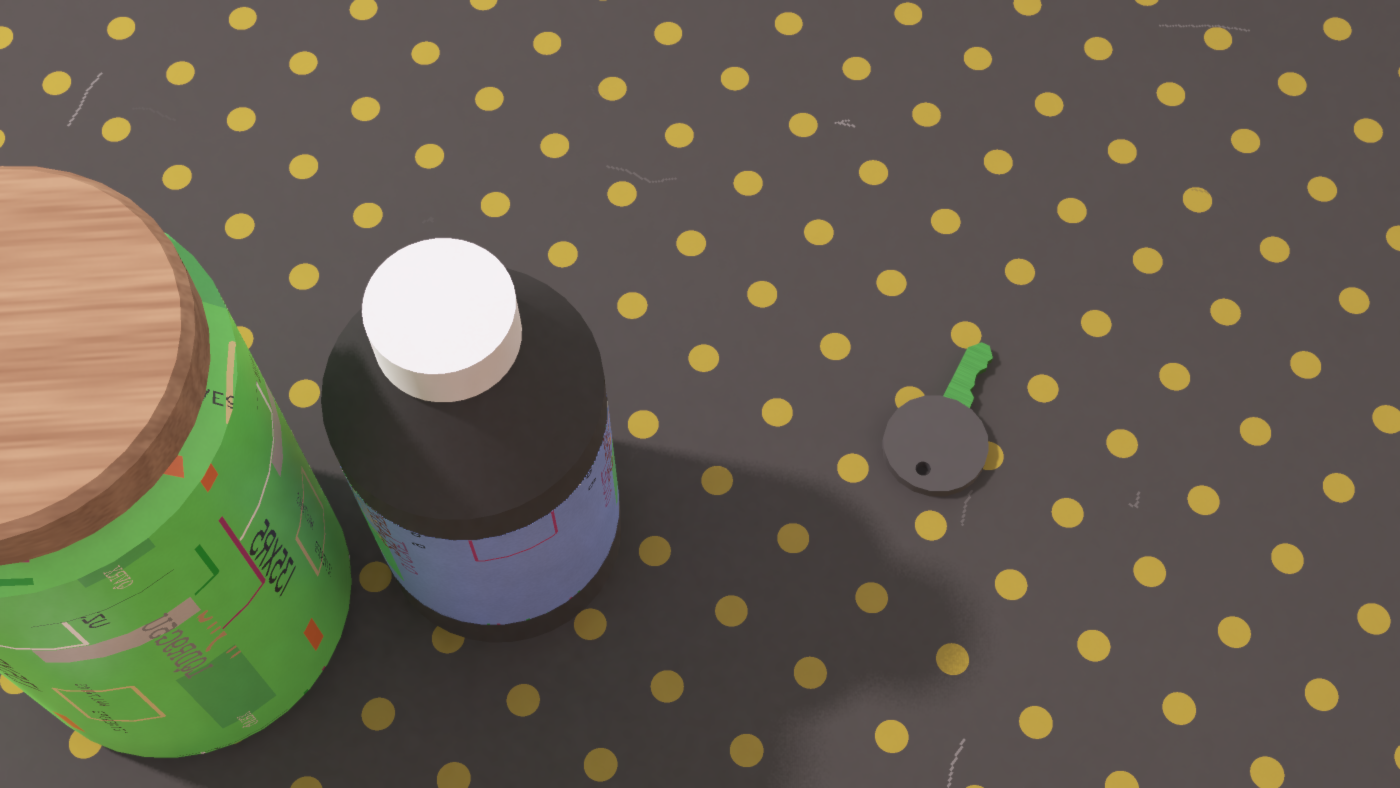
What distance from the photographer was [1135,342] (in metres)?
0.482

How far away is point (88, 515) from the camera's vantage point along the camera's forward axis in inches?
12.27

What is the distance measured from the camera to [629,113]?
1.686ft

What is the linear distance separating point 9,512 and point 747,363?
22.0 centimetres

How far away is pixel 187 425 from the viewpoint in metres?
0.324

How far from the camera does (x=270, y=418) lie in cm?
36.7

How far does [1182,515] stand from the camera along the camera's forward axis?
0.461 meters

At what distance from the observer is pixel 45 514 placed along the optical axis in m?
0.306

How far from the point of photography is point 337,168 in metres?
0.506

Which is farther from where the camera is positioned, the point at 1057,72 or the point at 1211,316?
the point at 1057,72

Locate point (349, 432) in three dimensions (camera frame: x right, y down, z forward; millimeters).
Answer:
(-73, 8, 370)

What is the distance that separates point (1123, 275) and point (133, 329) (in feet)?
0.914

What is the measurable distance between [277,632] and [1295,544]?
0.838 feet

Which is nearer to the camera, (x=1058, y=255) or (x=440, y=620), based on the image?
(x=440, y=620)

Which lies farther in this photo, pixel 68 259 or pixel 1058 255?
pixel 1058 255

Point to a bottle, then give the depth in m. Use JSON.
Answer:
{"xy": [477, 441], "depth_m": 0.360}

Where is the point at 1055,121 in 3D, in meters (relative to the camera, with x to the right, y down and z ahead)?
(0.103, -0.079, 0.512)

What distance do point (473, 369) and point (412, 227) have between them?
0.539 ft
